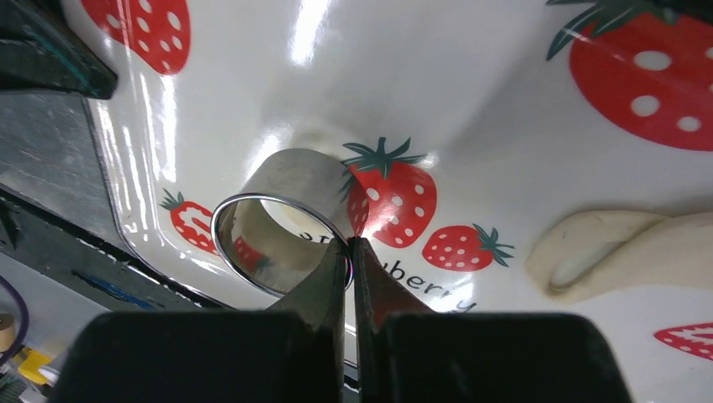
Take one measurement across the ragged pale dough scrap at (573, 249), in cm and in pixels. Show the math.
Actual span ≈ 5.2 cm
Endpoints: (534, 280), (625, 210)
Span in pixels = √((625 - 534)² + (280 - 210)²) = 115 px
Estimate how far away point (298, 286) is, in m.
0.093
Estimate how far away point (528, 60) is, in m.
0.119
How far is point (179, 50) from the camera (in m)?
0.158
